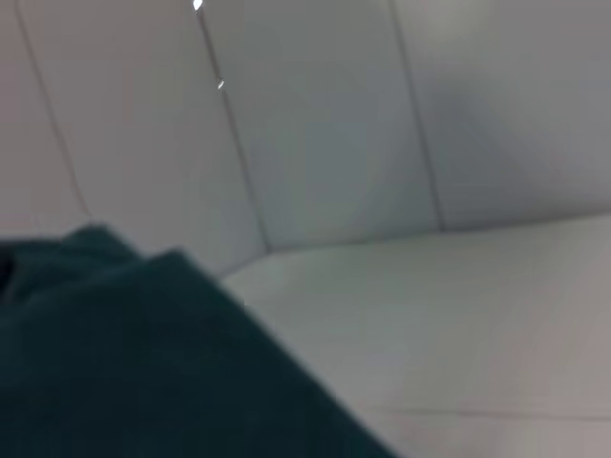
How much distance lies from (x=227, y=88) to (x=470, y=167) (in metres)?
0.538

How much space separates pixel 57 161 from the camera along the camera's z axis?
0.895 m

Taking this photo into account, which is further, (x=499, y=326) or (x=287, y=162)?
(x=287, y=162)

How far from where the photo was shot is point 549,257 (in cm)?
74.3

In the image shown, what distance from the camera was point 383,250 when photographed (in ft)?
3.353

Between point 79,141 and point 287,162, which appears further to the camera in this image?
point 287,162

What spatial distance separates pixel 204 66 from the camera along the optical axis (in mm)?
1168

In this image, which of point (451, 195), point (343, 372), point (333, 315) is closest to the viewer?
point (343, 372)

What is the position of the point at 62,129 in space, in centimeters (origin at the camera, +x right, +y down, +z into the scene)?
(-38.7, -15.8, 90.7)

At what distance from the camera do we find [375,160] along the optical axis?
1.068m

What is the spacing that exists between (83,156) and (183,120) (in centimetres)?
23.3

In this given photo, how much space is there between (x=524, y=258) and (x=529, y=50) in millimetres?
333

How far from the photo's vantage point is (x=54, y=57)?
0.910 meters

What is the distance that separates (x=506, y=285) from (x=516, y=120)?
35.1cm

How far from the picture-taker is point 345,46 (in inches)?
41.22

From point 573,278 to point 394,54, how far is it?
0.523m

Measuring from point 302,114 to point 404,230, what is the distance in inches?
11.88

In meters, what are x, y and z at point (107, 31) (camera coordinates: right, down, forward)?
(-0.346, -0.339, 0.991)

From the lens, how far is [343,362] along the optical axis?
56.6 cm

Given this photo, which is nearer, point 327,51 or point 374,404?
point 374,404

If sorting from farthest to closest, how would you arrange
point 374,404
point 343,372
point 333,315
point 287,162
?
point 287,162
point 333,315
point 343,372
point 374,404

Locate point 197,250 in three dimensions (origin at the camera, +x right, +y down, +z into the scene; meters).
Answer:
(-0.218, 0.038, 1.102)

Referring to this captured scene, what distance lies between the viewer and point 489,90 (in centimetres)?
92.7
